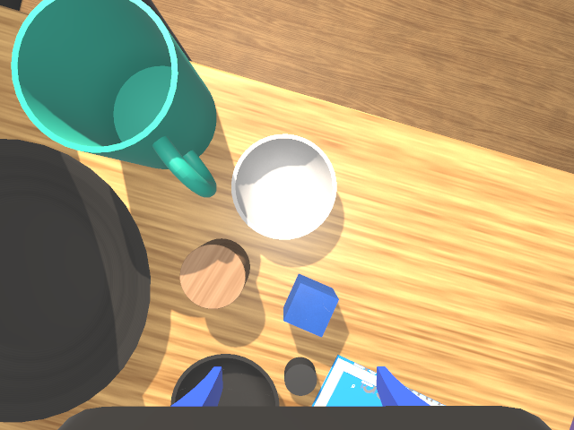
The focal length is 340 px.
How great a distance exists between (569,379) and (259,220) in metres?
0.28

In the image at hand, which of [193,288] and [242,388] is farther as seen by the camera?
[242,388]

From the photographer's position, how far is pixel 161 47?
8.55 inches

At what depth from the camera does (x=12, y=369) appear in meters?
0.26

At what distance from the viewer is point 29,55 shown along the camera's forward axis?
16.9 centimetres

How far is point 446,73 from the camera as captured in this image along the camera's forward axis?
0.96 m

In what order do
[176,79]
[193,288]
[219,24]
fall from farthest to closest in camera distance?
[219,24], [193,288], [176,79]

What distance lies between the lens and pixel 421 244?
0.880 feet

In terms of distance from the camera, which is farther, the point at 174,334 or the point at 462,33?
the point at 462,33

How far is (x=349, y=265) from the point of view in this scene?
10.57 inches

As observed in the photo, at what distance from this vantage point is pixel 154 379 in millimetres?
271

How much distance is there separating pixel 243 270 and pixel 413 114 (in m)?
0.89

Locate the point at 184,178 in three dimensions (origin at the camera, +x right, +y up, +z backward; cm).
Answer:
(-5.6, 2.0, -18.3)

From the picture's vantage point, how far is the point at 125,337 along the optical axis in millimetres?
249

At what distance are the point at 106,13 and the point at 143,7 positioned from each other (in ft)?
0.12

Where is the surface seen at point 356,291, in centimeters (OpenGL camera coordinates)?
(5.5, -6.1, -27.0)

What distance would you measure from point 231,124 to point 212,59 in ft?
2.60
